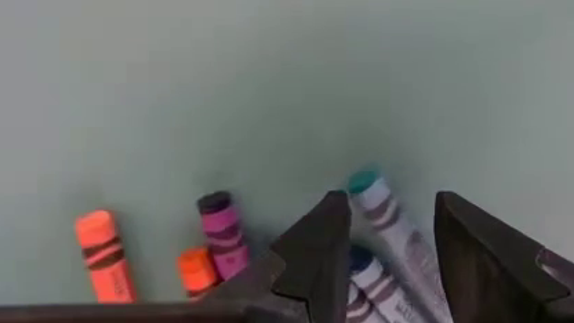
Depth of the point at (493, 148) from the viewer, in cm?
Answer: 10.2 centimetres
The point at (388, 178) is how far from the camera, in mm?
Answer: 105 millimetres
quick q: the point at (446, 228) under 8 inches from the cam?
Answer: yep
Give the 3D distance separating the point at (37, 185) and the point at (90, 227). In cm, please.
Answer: 1.5 centimetres
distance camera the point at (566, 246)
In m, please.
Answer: 0.109 metres
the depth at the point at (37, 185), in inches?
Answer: 4.2 inches
